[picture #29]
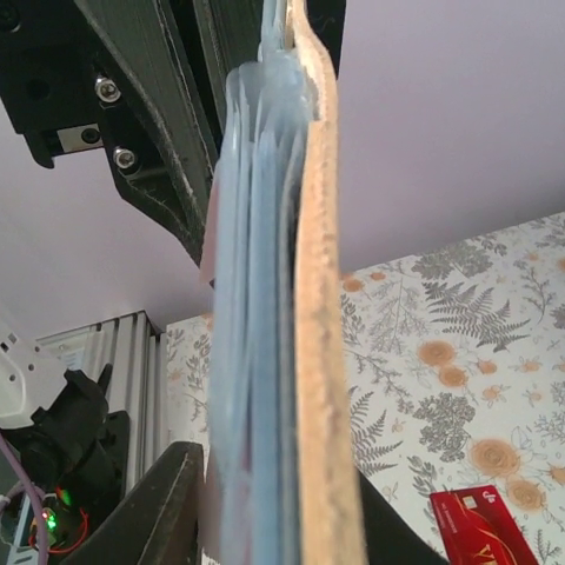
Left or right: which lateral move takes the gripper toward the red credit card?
right

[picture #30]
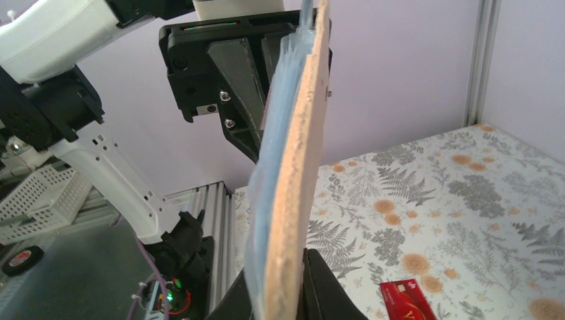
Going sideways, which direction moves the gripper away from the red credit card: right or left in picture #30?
left

